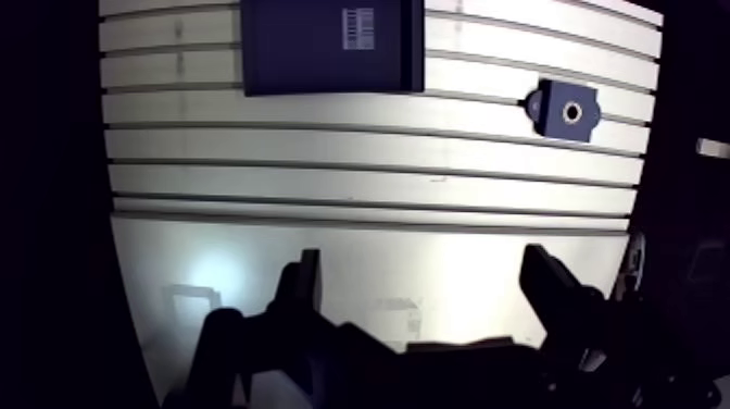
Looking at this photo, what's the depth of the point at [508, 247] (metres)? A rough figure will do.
0.56 m
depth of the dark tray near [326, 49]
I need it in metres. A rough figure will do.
0.47 m
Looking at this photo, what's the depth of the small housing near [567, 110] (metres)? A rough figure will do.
0.48 m
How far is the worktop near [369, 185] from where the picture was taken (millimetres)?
535 mm
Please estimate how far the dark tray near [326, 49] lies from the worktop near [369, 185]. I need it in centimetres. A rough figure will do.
18 cm
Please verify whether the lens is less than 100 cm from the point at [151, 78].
Yes
